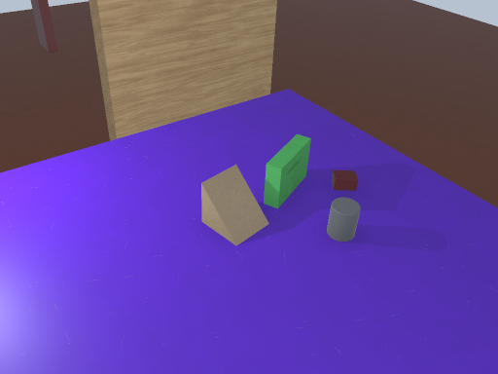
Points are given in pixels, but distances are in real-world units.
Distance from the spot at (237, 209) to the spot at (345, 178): 231 millimetres
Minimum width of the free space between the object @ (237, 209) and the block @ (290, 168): 35 millimetres
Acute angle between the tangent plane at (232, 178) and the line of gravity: 45 degrees
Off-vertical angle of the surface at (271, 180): 0 degrees
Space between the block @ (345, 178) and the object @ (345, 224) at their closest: 97 millimetres
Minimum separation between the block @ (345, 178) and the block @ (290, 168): 50 millimetres
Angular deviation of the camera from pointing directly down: 54 degrees
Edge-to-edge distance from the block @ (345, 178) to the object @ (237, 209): 163 millimetres
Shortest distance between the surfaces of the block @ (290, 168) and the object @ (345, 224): 96 millimetres
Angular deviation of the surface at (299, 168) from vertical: 1 degree
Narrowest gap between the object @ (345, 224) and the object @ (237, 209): 99 millimetres
